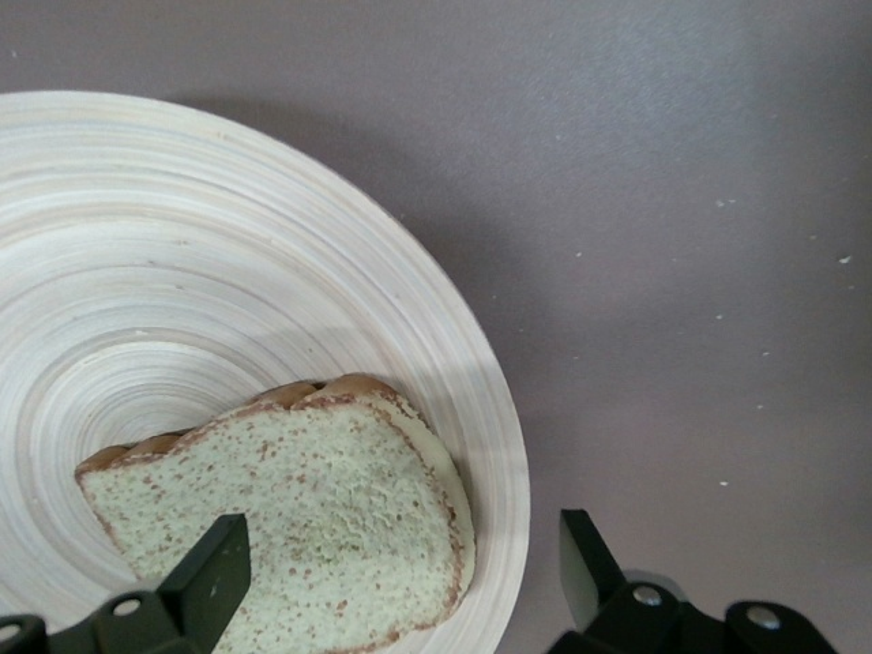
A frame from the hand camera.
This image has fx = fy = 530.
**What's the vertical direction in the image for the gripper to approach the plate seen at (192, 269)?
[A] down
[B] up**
B

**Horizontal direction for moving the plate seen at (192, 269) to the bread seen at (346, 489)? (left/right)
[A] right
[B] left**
A

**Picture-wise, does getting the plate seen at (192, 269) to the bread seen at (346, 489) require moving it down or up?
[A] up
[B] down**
B

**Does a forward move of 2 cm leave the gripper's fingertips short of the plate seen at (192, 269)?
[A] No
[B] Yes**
B

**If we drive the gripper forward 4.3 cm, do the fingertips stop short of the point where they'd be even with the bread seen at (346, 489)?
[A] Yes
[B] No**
B

